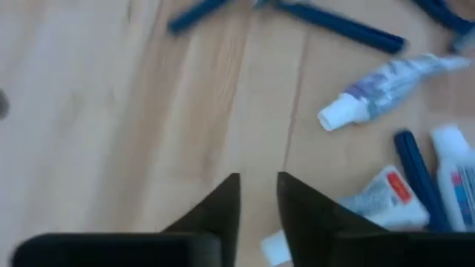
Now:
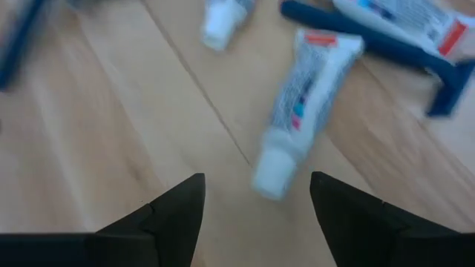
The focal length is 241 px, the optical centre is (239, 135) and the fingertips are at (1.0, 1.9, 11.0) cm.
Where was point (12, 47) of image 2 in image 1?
[201, 4]
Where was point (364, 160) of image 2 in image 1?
out of view
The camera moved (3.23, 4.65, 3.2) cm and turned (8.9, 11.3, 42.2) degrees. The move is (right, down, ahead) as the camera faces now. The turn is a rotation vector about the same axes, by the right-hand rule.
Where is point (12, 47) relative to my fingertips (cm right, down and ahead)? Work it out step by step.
Match in image 1: (201, 4)
Lens distortion: small
With the camera's turn undone = (201, 4) rotated by (-8.9, -11.3, -42.2) degrees = (89, 114)
Shift in x = 89 - 12 = 77 px
Pixels from centre = 89 - 239 = -150 px
Depth = (focal length × move right - pixels from centre × move ahead) / shift = (241 × 3.23 - (-150) × 3.2) / 77 = (778.43 - (-480)) / 77 = 1258.43 / 77 = 16.3 cm
Right of the camera ≈ -15.5 cm
Down from the camera ≈ -6.1 cm
Offset = (right, down, depth) - fingertips = (-15.5, -6.1, 16.3) - (1.0, 1.9, 11.0) = (-16.5, -8.0, 5.3) cm
Between the fingers? no
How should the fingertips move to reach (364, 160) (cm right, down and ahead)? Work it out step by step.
Match in image 1: out of view, so can't triangulate
Depth ≈ 12.6 cm
Right of the camera = (x - centre x) × depth / focal length = (364 - 239) × 12.6 / 241 = 6.5 cm
Down from the camera = (y - centre y) × depth / focal length = (160 - 135) × 12.6 / 241 = 1.3 cm
Offset = (right, down, depth) - fingertips = (6.5, 1.3, 12.6) - (1.0, 1.9, 11.0) = (5.5, -0.6, 1.6) cm
Between the fingers? no
